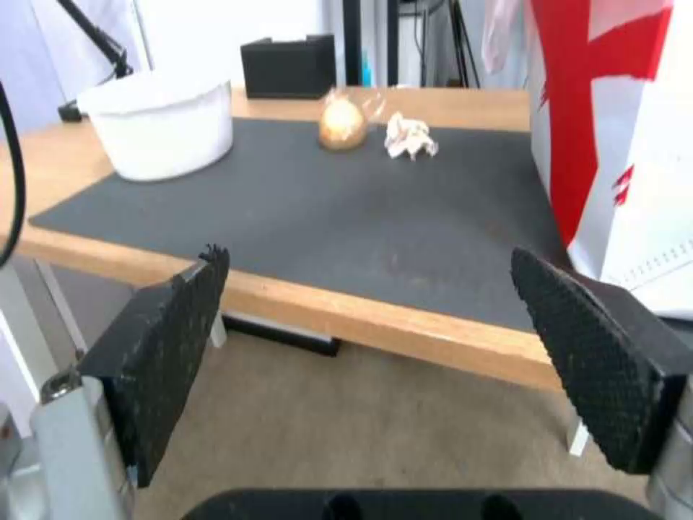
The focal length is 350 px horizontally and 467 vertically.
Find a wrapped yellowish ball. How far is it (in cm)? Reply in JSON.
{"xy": [341, 123], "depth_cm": 54.8}
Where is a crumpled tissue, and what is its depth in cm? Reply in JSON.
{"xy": [410, 138], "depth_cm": 52.5}
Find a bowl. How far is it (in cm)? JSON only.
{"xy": [162, 123], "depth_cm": 48.7}
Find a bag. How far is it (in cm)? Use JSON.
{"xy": [613, 131], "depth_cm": 24.7}
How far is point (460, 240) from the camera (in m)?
0.37
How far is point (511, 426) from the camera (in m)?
1.09
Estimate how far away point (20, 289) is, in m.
0.71
